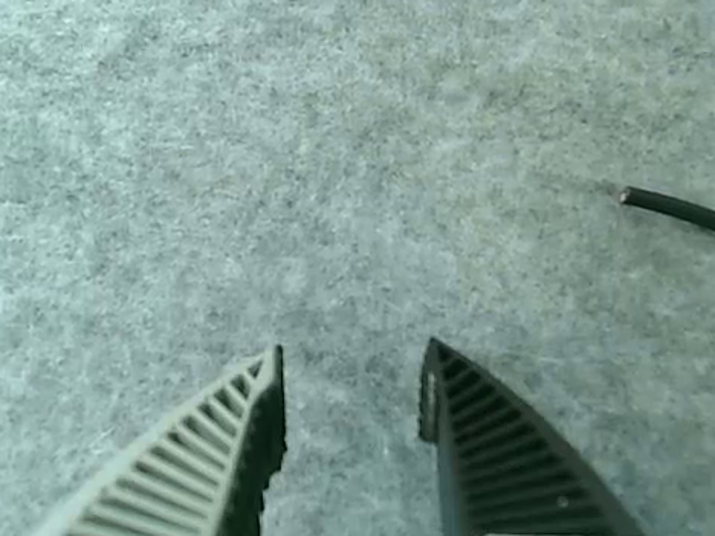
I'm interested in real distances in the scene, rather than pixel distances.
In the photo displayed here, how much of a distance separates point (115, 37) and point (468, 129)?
0.092 metres

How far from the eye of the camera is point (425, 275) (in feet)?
0.534

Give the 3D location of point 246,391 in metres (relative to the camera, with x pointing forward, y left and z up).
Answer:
(0.115, 0.018, -0.020)

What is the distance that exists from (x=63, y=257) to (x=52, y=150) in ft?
0.089

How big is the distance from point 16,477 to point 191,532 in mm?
84

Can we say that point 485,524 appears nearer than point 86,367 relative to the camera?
Yes

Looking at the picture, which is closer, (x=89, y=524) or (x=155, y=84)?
(x=89, y=524)

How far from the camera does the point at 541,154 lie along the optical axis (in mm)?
171

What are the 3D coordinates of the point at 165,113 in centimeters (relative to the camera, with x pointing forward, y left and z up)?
(16.9, 4.7, 3.8)

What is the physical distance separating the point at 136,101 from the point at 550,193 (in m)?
0.104

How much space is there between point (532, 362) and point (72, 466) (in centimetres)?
10.3

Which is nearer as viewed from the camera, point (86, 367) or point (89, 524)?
point (89, 524)

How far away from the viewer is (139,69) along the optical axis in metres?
0.172

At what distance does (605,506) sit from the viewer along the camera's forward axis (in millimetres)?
86

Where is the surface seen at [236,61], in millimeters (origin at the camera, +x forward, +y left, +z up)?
(173, 31, 52)

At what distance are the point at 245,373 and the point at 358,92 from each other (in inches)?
3.36

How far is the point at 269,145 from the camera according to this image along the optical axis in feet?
0.551

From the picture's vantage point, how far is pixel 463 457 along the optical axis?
9.5 cm

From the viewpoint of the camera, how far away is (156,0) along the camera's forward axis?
0.579 ft

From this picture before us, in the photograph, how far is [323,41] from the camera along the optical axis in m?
0.175

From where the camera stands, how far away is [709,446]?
0.157m
